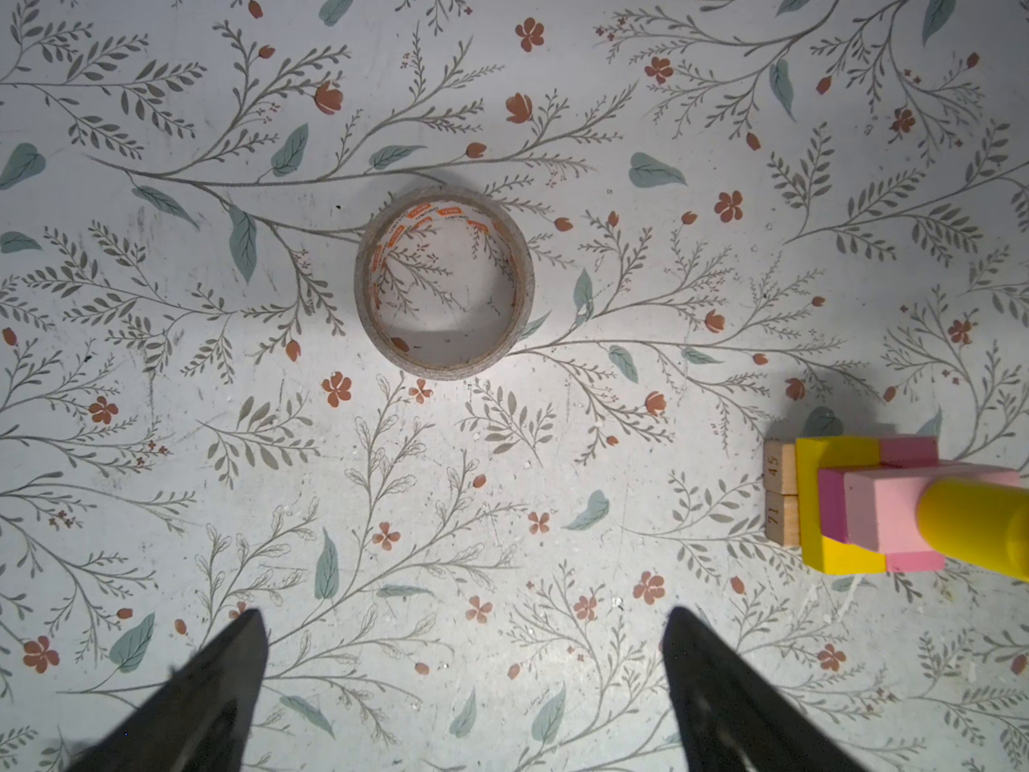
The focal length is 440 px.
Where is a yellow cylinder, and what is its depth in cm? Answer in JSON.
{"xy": [958, 510], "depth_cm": 16.4}
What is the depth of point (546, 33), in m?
0.242
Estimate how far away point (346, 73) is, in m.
0.242
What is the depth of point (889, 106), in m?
0.242
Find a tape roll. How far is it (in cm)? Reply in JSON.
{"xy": [444, 231], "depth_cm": 24.0}
